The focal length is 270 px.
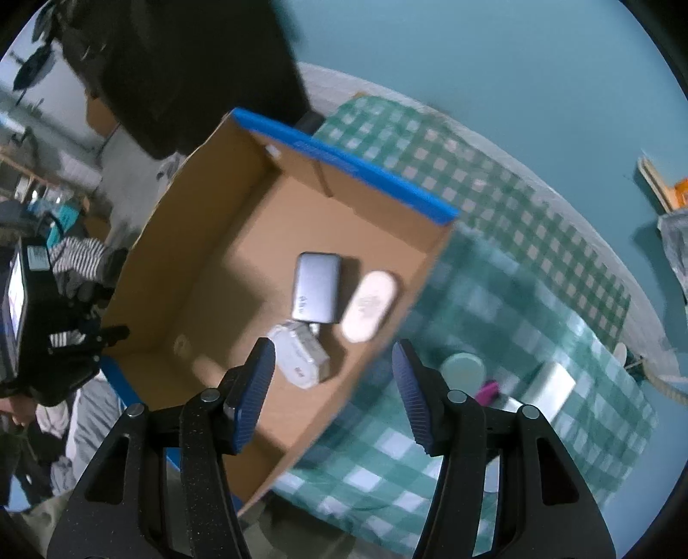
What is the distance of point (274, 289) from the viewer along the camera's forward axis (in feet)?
0.931

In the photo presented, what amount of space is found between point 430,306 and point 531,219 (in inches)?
21.32

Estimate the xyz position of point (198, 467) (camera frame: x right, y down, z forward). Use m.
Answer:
(-0.032, 0.046, 0.046)

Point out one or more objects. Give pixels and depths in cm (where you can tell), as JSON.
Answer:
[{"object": "octagonal box", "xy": [301, 357], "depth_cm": 23.0}, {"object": "cardboard box", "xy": [206, 274], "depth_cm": 30.0}, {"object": "charger", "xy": [317, 286], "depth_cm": 23.9}, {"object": "pale round lid", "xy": [464, 370], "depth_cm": 18.7}, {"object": "white block", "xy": [552, 383]}]

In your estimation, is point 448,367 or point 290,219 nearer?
point 448,367

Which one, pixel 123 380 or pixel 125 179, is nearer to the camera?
pixel 123 380

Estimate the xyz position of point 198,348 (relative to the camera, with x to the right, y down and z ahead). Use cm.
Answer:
(-16.6, 8.7, 28.7)

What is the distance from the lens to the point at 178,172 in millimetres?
197

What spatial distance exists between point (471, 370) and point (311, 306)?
5.92 inches

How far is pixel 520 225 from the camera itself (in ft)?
1.795

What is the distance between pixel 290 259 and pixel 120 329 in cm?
20.9

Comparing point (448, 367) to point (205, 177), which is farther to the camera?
point (205, 177)

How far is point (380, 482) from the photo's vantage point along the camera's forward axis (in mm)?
231

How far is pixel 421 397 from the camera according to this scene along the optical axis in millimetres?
77

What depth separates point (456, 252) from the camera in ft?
0.852

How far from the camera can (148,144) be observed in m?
0.656

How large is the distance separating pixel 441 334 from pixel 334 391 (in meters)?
0.124

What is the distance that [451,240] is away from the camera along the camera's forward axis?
262 mm
